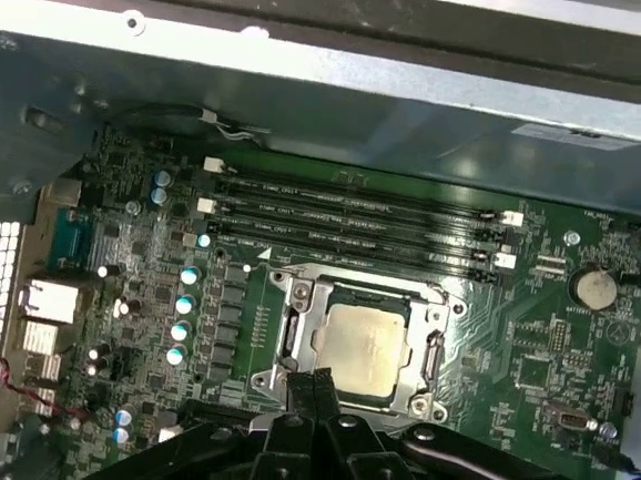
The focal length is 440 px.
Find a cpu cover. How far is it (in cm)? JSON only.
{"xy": [304, 315], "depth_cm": 22.1}
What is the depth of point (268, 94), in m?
0.145
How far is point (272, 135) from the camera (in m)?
0.201
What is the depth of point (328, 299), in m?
0.223
